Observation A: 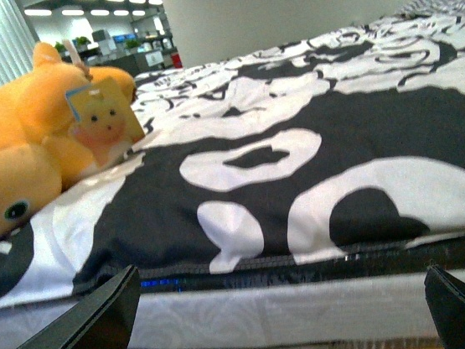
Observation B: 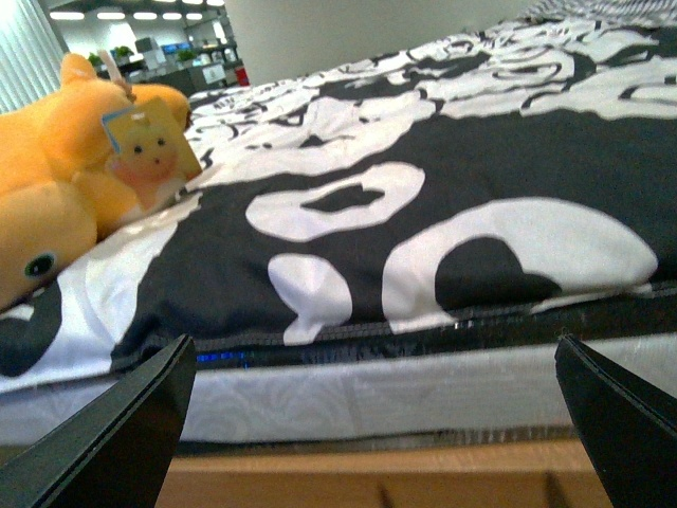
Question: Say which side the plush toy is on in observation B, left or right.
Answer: left

